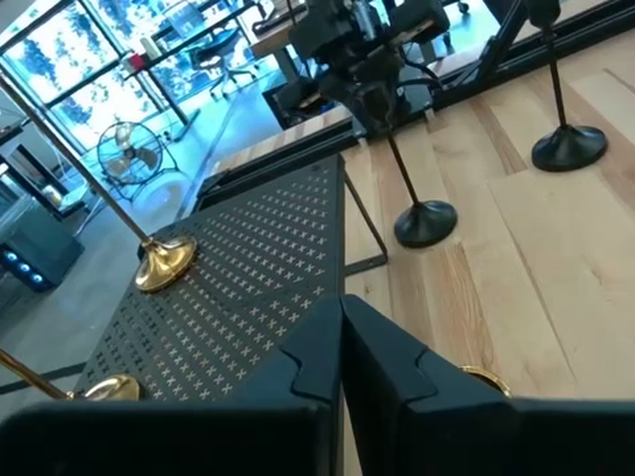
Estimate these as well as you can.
Out of the point at (196, 398) and the point at (516, 52), which is closer in? Tell me briefly.
the point at (196, 398)
What distance separates the point at (552, 33) from the camera? Answer in a sentence.
That's 15.7in.
How far does the camera sit from the point at (248, 294)? Tell me briefly.
11.9in from the camera.
